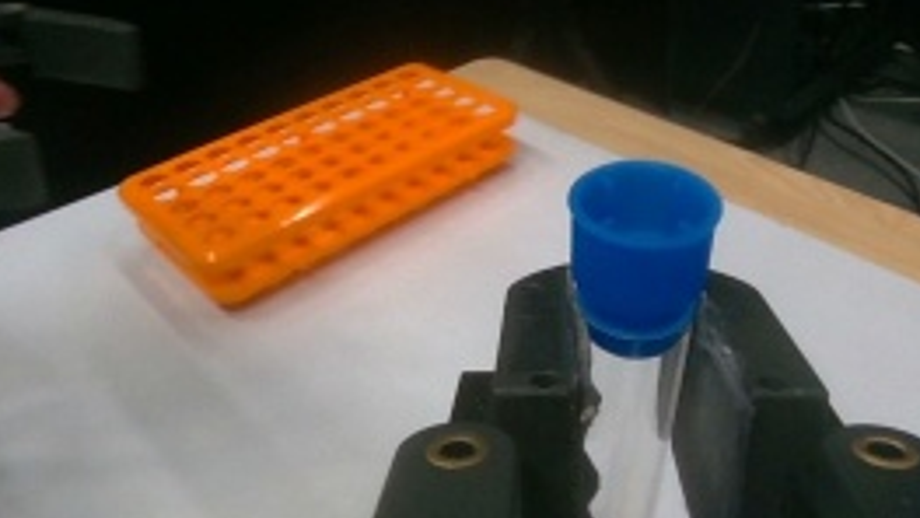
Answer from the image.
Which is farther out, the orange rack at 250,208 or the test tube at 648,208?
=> The orange rack
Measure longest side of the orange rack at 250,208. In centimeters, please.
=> 24.3 centimeters
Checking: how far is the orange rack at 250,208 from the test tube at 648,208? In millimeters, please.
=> 422 millimeters
